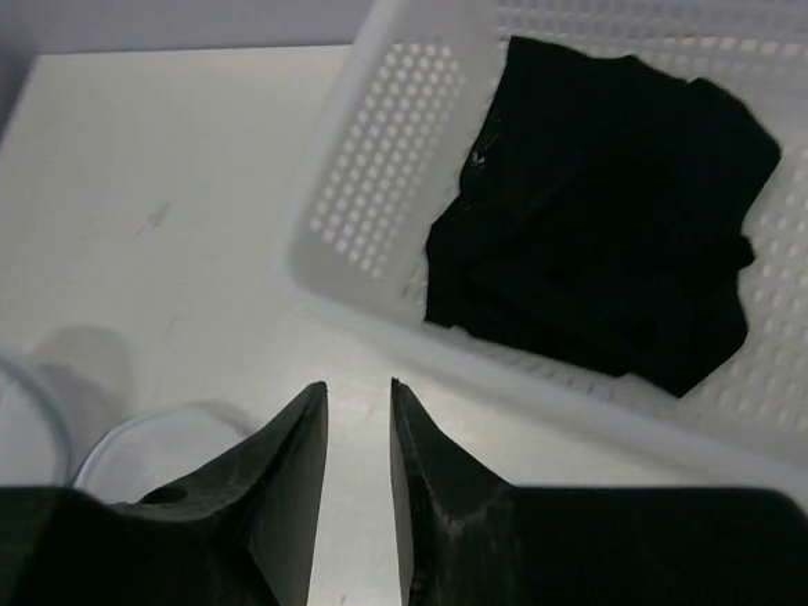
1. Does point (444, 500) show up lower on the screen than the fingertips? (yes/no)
yes
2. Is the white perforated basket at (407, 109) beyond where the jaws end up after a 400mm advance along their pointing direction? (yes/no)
no
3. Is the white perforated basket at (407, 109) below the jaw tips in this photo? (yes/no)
no
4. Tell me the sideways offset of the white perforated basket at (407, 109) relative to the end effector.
0.9in to the right
